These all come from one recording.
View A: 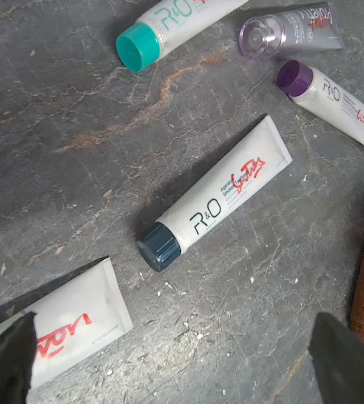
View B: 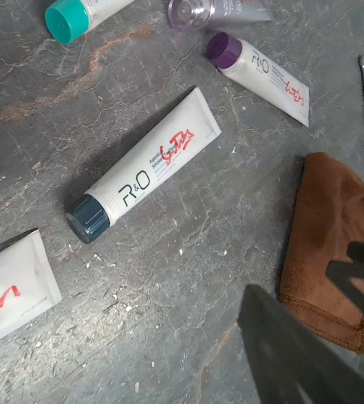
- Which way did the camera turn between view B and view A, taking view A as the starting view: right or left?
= right
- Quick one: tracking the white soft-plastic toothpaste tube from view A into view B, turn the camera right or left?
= left
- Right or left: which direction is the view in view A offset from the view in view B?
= left
